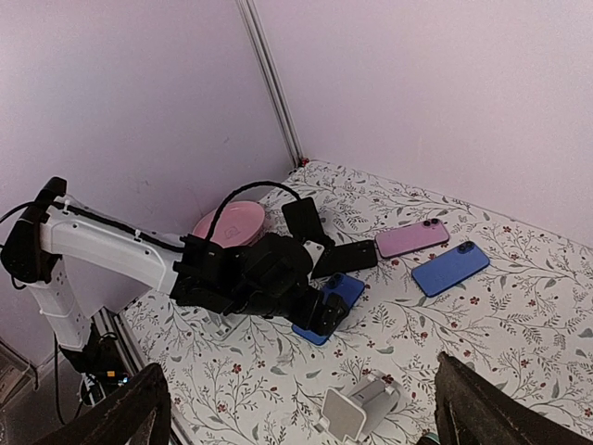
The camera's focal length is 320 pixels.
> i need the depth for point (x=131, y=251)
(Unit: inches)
Roughly 12.8in from the viewpoint.
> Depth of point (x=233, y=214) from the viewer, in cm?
83.3cm.
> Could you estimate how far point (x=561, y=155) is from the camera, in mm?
Maybe 412mm.
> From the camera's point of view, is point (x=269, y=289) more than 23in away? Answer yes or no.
No.
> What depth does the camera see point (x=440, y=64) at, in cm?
I'd estimate 49.6cm.
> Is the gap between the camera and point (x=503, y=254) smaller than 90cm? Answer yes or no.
Yes.
